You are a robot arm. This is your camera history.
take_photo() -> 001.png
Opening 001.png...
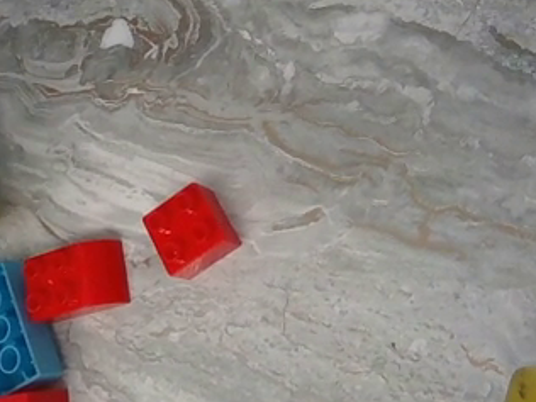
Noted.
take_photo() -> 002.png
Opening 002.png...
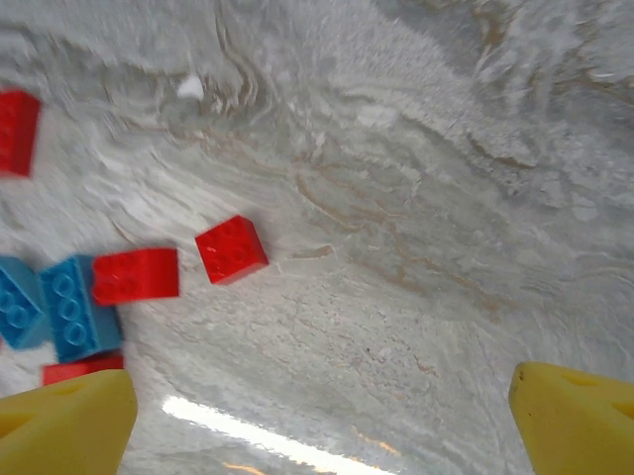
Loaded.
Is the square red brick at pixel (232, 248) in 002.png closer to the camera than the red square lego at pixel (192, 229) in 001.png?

Yes.

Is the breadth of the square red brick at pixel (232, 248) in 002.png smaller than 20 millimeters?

No.

